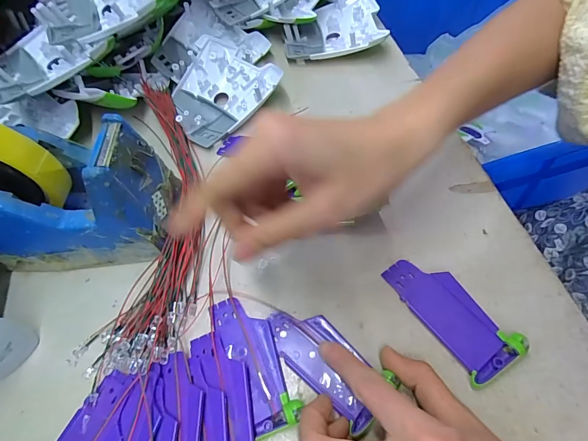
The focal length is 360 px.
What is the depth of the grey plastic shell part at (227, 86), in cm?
35.3
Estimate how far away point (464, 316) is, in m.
0.231
